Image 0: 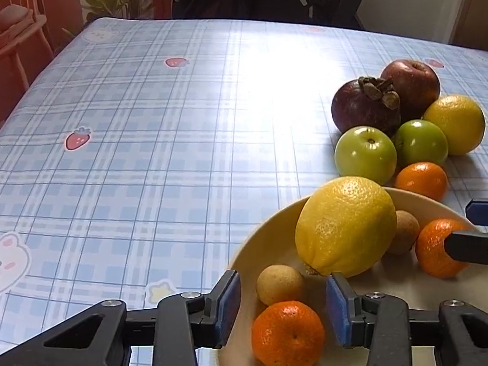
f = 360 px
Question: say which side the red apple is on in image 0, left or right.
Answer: right

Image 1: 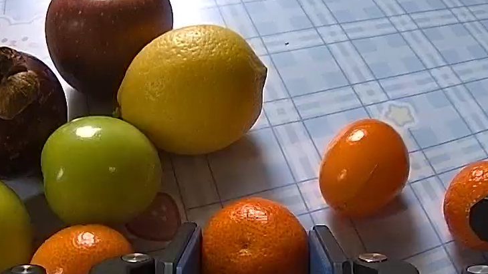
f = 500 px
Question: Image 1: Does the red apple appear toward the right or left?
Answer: left

